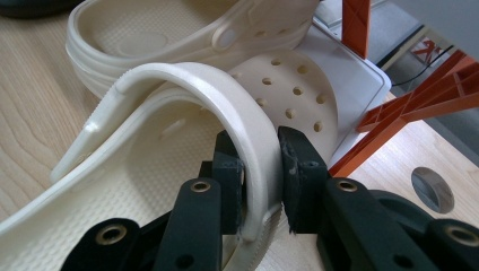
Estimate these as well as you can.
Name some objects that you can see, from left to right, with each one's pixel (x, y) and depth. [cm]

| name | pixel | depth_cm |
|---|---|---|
| orange plastic frame | [356, 14] | 29.3 |
| black object | [357, 227] | 6.7 |
| orange plastic frame | [454, 86] | 13.8 |

